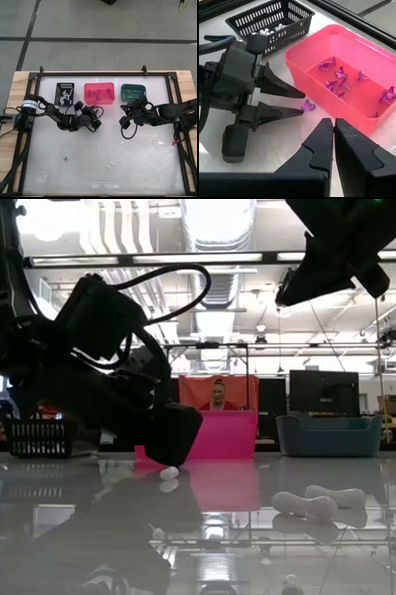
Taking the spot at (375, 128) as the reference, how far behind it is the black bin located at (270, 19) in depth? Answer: 21.1 centimetres
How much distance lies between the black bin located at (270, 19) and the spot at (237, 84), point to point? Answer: 29.5 centimetres
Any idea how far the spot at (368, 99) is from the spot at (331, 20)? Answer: 24.9 centimetres
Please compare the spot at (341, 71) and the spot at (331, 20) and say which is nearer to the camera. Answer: The spot at (341, 71)
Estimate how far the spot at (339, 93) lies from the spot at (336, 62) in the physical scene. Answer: 7.6 centimetres
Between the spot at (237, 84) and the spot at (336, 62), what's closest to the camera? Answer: The spot at (237, 84)
